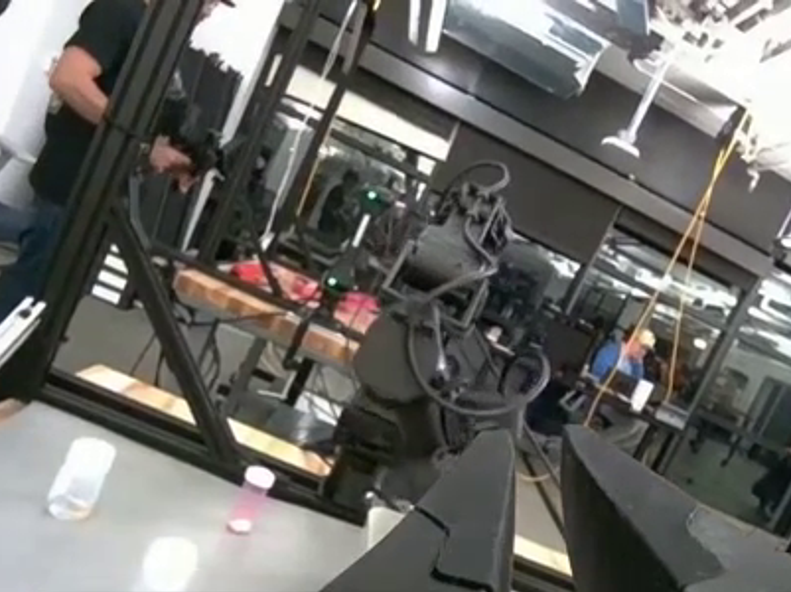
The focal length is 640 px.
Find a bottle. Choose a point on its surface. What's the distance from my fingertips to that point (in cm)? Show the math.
Where the fingertips would meet: at (549, 457), depth ~ 10.9 cm
Bottle: at (89, 454), depth ~ 51.5 cm
Ahead = object depth - fingertip depth = 51.5 - 10.9 = 40.6 cm
Right of the fingertips ~ -33.4 cm
Down from the fingertips ~ 6.8 cm
Distance = sqrt(ahead**2 + right**2 + down**2) = sqrt(40.6**2 + (-33.4)**2 + 6.8**2) = 53.0 cm
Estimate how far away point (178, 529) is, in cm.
57.4
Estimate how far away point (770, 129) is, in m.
4.409
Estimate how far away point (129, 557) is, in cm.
50.9
